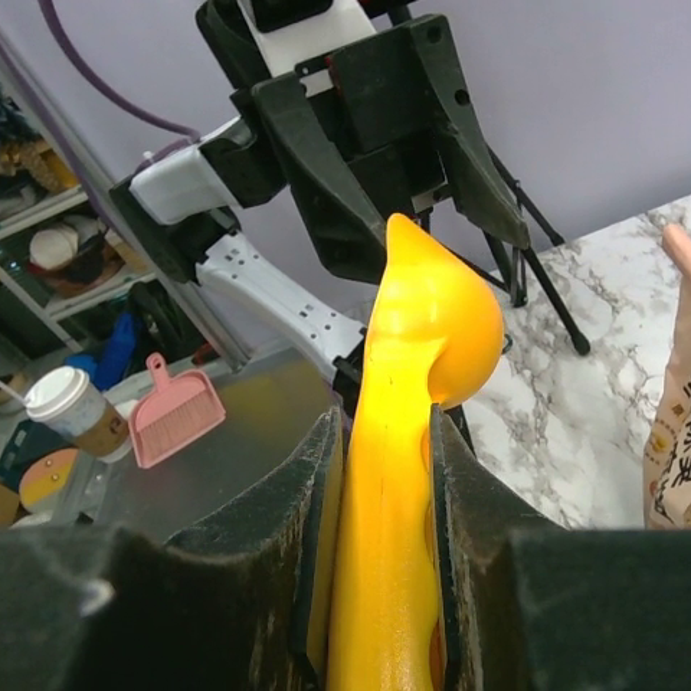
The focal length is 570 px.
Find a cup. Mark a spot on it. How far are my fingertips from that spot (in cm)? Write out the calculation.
Where the fingertips would meet: at (390, 423), depth ≈ 14.9 cm
Cup: at (62, 402), depth ≈ 77.0 cm
Ahead = object depth - fingertip depth = 77.0 - 14.9 = 62.1 cm
Right of the fingertips ≈ -47.8 cm
Down from the fingertips ≈ 5.4 cm
Distance = √(ahead² + right² + down²) = √(62.1² + (-47.8)² + 5.4²) = 78.6 cm
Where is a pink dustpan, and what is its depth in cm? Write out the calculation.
Location: (182, 409)
Edges: (130, 423), (207, 377)
Apparent size = √((207 - 130)² + (423 - 377)²) = 90 px
Real size ≈ 13.6 cm
Distance from the camera = focal length × real size / apparent size = 570 × 13.6 / 90 = 86.1 cm
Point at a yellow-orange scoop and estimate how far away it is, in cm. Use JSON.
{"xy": [434, 341], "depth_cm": 18.2}
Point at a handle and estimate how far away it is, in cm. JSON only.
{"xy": [156, 360], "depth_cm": 93.8}
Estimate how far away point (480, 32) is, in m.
0.69
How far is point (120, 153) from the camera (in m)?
0.71
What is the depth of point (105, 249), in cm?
228.1
